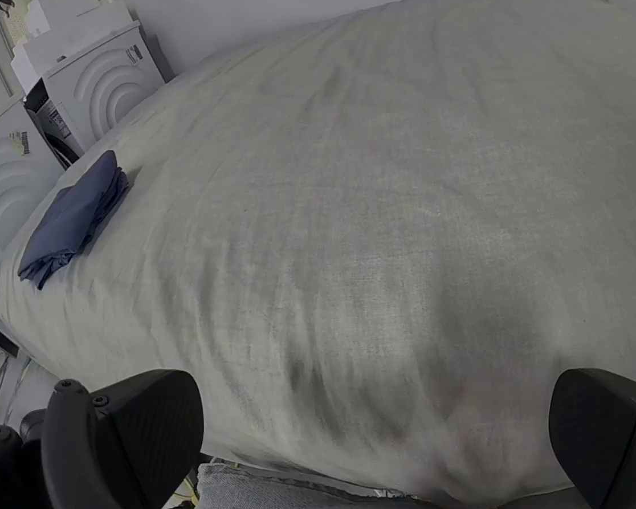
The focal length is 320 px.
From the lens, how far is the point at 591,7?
305 millimetres

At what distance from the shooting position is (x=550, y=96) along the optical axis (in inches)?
7.82

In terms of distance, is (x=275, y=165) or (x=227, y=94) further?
(x=227, y=94)

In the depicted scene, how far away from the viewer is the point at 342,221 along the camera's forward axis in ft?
0.649

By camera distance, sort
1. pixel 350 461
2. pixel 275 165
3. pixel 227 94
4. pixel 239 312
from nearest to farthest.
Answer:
pixel 350 461
pixel 239 312
pixel 275 165
pixel 227 94

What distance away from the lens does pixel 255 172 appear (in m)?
0.282

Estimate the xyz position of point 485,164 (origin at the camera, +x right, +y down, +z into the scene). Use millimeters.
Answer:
(106, -56, 181)

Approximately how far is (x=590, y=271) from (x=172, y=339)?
24.1 centimetres

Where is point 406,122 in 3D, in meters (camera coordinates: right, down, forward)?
(0.071, -0.109, 0.243)

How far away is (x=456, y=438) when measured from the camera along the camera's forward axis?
0.120 m

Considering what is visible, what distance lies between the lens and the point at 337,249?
0.185m

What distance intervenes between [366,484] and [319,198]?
0.185 m

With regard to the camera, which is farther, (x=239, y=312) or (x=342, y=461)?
(x=239, y=312)

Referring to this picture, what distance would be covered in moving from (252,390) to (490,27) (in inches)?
20.43

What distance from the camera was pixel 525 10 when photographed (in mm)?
364

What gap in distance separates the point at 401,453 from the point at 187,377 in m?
0.105

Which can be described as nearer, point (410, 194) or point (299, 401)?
point (299, 401)

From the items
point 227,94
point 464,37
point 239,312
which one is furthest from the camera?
point 227,94

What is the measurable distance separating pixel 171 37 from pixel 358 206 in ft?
5.223

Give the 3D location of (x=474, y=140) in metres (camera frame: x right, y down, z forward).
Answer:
(0.109, -0.080, 0.199)

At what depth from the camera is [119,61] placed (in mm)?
1031

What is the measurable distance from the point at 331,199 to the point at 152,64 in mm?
1483

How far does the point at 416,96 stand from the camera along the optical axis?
0.881 ft
